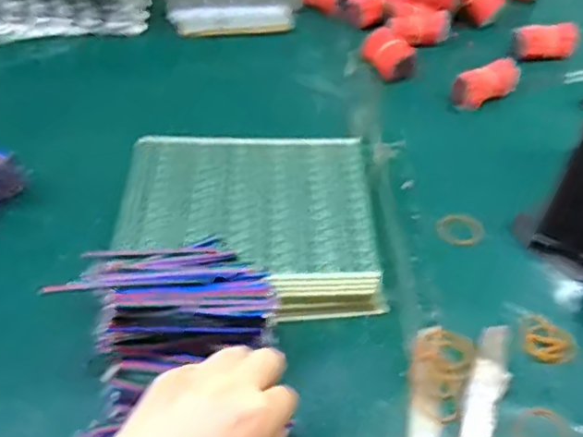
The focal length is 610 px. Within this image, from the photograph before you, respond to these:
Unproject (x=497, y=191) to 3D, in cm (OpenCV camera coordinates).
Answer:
(18.8, -2.4, 55.8)

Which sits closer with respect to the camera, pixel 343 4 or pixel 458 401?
pixel 458 401

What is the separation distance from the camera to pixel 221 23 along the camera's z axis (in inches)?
29.34

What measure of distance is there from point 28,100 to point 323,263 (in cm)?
43.8

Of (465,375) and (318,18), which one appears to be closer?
(465,375)

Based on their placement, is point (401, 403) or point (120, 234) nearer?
point (401, 403)

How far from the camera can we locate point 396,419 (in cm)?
39.7

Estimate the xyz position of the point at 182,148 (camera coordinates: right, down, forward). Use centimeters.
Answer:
(-9.7, -6.2, 54.8)

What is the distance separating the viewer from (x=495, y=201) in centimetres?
54.6

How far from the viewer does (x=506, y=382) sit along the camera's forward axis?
412 mm

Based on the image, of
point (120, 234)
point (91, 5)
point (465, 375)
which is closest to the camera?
point (465, 375)

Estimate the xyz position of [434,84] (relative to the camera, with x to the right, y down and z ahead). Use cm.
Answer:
(15.6, -14.5, 66.8)

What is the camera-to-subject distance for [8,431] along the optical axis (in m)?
0.38

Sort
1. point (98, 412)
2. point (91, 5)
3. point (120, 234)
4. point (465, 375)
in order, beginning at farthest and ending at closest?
point (91, 5), point (120, 234), point (465, 375), point (98, 412)

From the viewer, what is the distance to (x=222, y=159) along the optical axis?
53.8 cm

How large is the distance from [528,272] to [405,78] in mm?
281

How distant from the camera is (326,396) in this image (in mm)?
408

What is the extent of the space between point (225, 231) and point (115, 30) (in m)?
0.40

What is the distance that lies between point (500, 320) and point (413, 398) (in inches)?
3.97

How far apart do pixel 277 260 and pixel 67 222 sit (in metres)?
0.18

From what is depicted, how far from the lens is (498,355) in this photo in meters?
0.43

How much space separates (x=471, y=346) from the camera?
0.43 m

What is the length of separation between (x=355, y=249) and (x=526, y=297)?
13.8 cm
